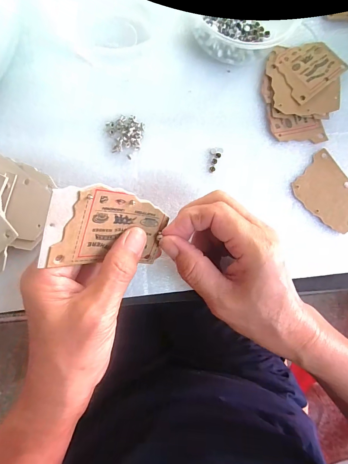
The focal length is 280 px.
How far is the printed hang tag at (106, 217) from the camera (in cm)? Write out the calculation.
Opposite edges: (44, 227), (168, 222)
Actual span ≈ 8.2 cm
Apparent span = √((168 - 44)² + (227 - 222)²) = 124 px
Depth = focal length × actual span / apparent span = 280 × 8.2 / 124 = 18.5 cm
